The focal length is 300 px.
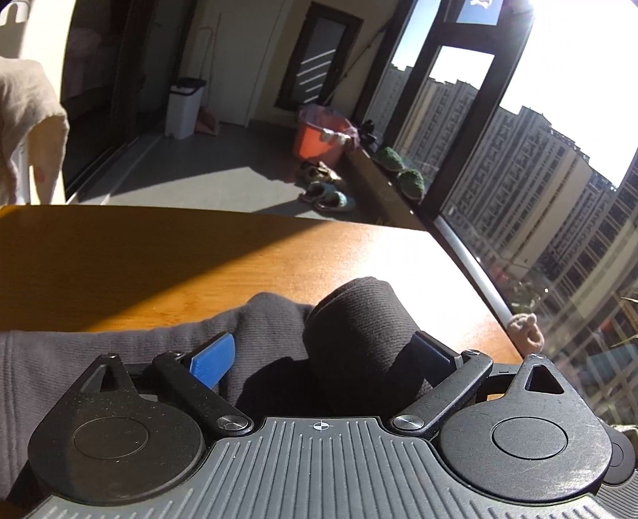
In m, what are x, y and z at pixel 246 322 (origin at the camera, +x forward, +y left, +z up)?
(0.198, 0.051, -0.040)

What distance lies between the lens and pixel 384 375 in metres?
0.137

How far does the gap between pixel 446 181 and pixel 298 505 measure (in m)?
1.435

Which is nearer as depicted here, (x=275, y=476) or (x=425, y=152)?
(x=275, y=476)

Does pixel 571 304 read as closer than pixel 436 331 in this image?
No

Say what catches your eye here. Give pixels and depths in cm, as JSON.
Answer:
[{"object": "sunlit wooden worktop", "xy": [207, 263], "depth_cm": 24.9}, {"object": "dark grey ribbed knit garment", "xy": [132, 347], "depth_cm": 15.0}]

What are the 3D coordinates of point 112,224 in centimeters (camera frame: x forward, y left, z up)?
(23.9, 20.4, 3.9)

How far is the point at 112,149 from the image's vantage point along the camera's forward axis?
1.225 meters

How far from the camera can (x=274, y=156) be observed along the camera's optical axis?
1898 mm

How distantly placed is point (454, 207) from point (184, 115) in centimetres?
167.2

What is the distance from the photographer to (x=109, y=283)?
0.193m

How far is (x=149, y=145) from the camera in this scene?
57.82 inches

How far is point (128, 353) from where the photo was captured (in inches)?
5.78

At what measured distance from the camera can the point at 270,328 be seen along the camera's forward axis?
20.4 cm

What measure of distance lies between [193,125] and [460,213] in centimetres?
175.5

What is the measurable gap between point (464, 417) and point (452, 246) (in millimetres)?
1235

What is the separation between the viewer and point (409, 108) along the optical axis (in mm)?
1656

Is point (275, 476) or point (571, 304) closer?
point (275, 476)
